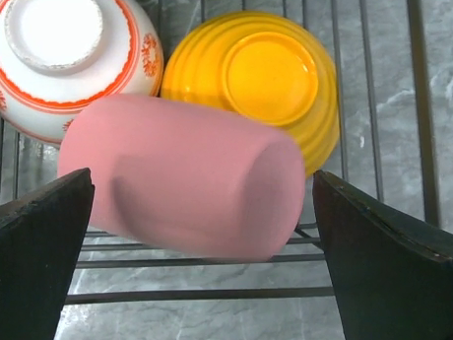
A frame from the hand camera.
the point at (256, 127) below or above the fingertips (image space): above
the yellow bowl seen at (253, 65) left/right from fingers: right by 27 millimeters
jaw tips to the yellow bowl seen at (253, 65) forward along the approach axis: 90 millimeters
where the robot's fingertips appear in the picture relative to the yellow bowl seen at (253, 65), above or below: below
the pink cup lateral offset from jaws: left by 2 millimeters
